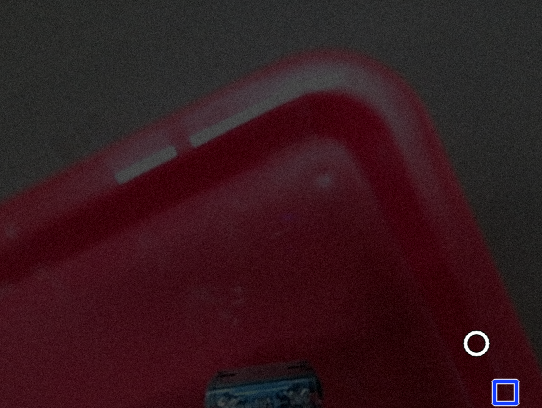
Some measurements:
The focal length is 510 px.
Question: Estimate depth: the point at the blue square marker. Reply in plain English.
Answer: Measured from the camera, the point at the blue square marker is 17.0 centimeters away.

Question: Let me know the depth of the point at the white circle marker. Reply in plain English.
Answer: The depth of the point at the white circle marker is 17.3 centimeters.

